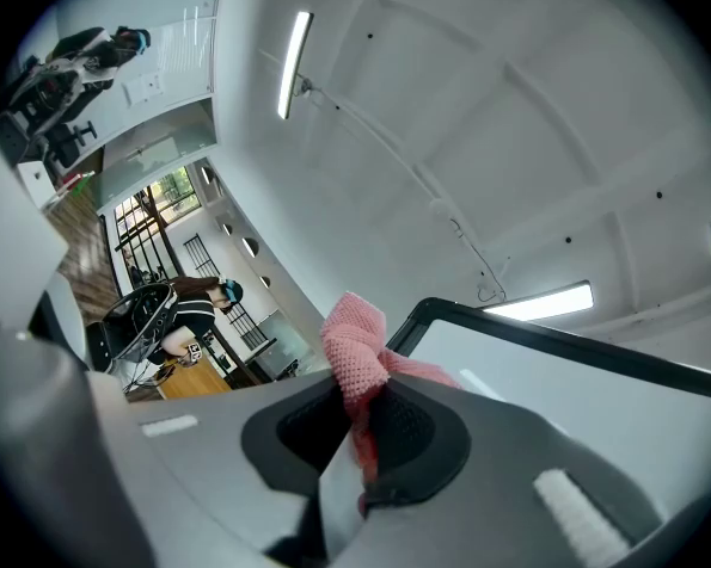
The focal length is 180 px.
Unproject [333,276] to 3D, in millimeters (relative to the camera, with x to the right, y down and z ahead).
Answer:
(-296, -107, 2480)

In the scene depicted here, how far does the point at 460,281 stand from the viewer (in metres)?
2.158

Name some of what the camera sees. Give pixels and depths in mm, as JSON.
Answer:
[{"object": "cloth", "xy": [354, 335], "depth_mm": 110}]

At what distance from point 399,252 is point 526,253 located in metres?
1.684

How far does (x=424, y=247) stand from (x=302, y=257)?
166.1 cm

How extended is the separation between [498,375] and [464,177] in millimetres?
2080

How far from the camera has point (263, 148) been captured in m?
2.603

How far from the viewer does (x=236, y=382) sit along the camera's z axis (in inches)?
67.29

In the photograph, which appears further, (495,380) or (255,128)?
(255,128)

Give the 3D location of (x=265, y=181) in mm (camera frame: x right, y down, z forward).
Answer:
(-1430, -1604, 2487)

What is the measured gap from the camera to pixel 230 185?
2246 mm

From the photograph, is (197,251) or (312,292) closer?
(312,292)

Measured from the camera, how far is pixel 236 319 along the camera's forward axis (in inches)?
242.78

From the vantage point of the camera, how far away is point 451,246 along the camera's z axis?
80.25 inches

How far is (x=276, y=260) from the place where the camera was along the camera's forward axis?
2285mm

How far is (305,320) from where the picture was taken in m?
6.639

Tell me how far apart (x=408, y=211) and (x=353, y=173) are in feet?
3.450

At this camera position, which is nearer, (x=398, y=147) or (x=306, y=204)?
(x=398, y=147)
